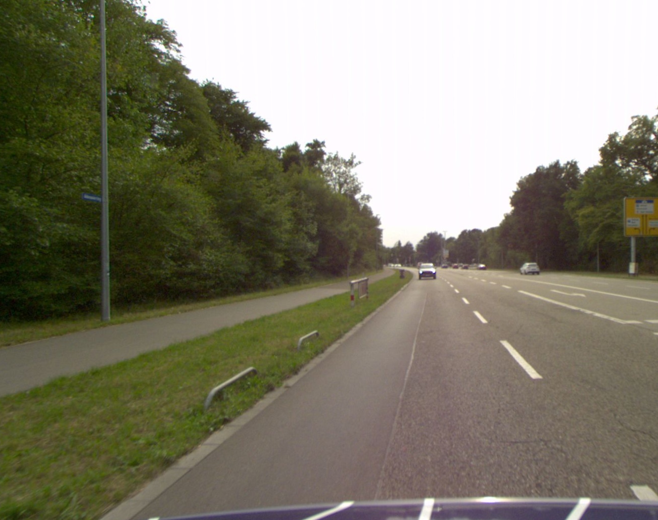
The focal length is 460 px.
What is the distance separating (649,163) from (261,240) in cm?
4962

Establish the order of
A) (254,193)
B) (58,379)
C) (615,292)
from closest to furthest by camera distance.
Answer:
(58,379), (615,292), (254,193)

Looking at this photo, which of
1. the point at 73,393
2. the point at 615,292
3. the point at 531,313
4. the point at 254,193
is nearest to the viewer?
the point at 73,393

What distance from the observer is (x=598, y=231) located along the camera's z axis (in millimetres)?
46295

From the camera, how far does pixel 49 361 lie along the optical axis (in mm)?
9251

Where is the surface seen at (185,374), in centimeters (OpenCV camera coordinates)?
(-210, 180, 783)

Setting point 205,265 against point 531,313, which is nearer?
point 531,313

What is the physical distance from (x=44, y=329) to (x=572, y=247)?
225ft

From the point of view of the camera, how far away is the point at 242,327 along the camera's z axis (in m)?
12.7

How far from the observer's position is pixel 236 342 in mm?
10623

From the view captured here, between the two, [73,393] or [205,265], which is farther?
[205,265]

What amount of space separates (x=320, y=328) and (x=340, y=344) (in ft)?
8.23

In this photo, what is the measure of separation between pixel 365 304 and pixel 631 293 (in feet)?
41.8

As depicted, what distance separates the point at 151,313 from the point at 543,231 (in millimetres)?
67215

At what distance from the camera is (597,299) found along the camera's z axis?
16.7 meters

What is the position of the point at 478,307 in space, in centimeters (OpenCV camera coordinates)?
(565, 178, 1627)

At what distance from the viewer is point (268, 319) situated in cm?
1409

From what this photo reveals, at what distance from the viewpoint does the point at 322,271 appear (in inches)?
1778

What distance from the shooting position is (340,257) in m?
46.6

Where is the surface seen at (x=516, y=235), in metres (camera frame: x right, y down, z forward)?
(31.27, -4.13, 71.50)

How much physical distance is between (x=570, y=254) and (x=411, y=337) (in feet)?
228

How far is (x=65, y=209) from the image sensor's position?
15.0 m

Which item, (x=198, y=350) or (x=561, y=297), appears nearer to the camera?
(x=198, y=350)
